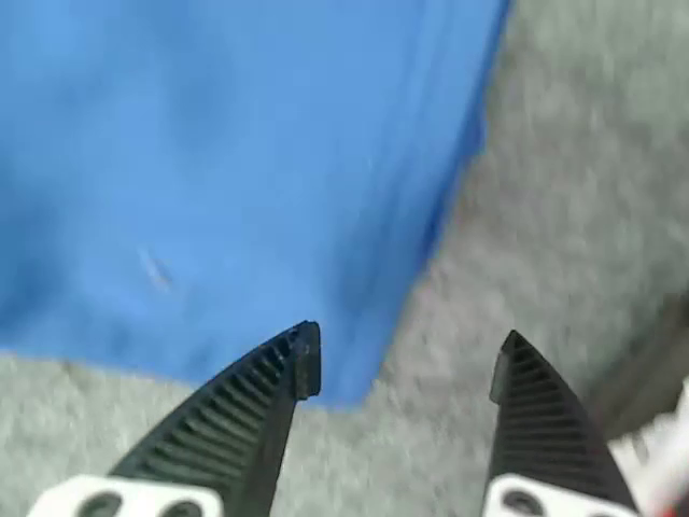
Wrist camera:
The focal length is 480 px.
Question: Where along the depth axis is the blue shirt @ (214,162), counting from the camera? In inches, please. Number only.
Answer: 6.3

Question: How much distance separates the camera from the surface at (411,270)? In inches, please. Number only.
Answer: 6.7

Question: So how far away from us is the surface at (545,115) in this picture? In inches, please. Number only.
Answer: 6.2

